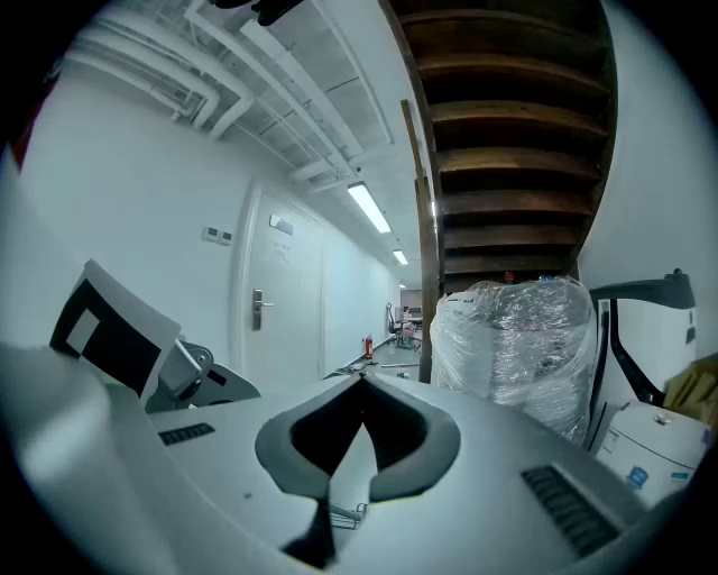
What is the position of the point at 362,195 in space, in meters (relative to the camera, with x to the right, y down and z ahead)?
(0.020, -1.072, 1.831)

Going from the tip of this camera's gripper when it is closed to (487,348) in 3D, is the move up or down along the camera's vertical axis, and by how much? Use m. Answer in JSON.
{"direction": "down", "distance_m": 0.114}

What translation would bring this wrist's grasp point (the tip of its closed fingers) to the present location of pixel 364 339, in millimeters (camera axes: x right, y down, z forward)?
(62, 949, 3087)

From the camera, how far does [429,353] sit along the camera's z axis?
1.438 meters

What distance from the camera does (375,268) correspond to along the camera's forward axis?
3.788 metres

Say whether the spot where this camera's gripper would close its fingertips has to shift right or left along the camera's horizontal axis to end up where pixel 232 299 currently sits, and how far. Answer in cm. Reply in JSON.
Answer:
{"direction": "left", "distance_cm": 97.9}

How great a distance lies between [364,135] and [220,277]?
1.792m

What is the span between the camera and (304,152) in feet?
4.926

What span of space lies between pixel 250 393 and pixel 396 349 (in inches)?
167.73

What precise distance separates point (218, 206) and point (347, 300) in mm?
2057

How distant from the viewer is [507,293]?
38.5 centimetres

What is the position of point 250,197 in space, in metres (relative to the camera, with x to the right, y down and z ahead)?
(-0.965, -0.795, 1.224)

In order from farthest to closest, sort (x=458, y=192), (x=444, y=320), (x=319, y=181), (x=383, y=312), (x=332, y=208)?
1. (x=383, y=312)
2. (x=332, y=208)
3. (x=319, y=181)
4. (x=458, y=192)
5. (x=444, y=320)

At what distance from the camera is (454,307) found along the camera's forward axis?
0.541 meters

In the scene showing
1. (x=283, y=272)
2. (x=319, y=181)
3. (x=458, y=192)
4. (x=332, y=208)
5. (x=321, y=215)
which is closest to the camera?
(x=458, y=192)

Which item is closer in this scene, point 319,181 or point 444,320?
point 444,320

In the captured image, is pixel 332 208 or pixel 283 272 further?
pixel 332 208

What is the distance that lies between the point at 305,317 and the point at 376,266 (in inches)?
94.49

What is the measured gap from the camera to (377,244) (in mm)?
4029

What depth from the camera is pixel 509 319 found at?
0.360 m

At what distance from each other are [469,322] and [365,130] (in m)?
1.826

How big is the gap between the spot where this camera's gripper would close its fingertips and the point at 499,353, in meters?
0.470

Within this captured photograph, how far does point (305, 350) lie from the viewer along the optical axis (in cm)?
180.4

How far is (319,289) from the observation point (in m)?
2.069

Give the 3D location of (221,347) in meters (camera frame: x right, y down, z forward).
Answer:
(-1.033, 0.441, 1.007)

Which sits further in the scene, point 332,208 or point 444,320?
point 332,208

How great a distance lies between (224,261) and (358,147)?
4.824 ft
